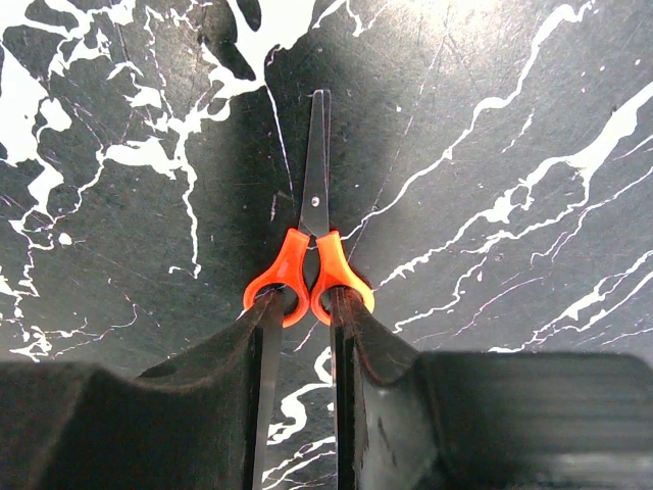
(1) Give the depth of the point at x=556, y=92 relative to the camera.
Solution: 4.2 inches
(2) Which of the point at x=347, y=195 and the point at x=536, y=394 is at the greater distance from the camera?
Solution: the point at x=347, y=195
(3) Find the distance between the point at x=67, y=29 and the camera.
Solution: 3.6 inches
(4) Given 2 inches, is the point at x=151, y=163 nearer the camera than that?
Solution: no
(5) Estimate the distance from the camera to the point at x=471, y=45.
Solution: 3.9 inches
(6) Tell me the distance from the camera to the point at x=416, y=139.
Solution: 4.5 inches
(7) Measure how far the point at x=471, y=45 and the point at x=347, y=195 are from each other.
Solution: 2.0 inches
